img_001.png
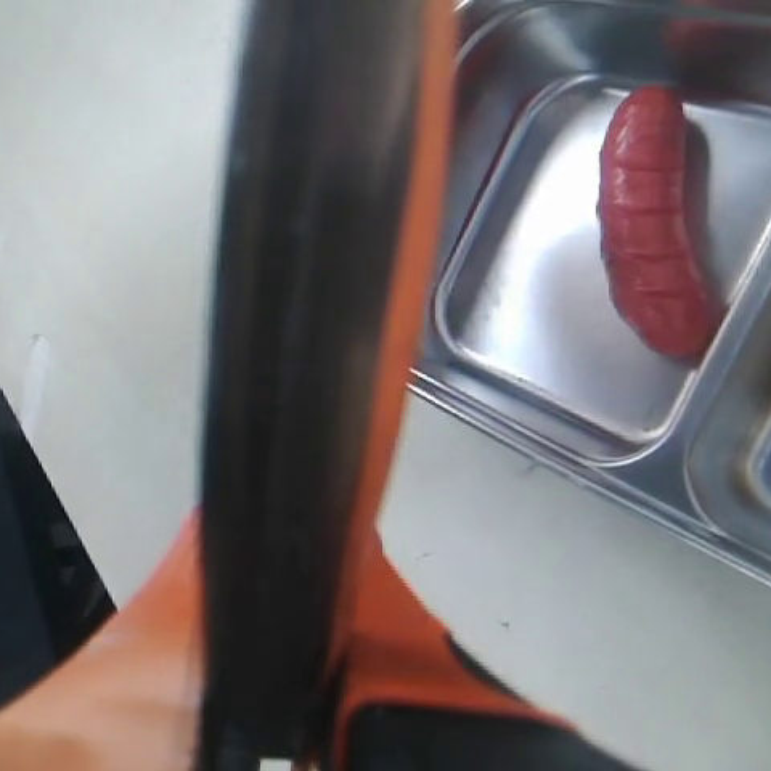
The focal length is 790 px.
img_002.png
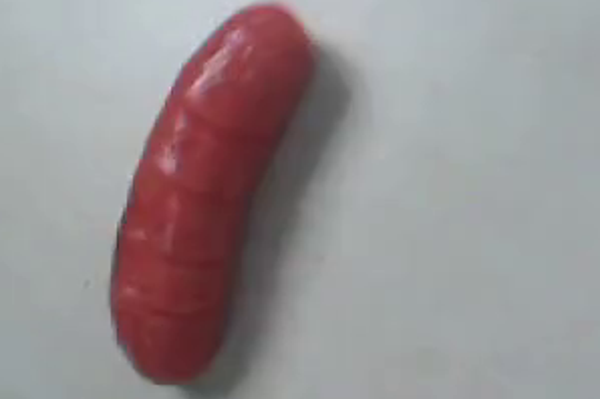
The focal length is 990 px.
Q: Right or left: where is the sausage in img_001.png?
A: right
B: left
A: A: right
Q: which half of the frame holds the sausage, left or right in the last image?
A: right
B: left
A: B: left
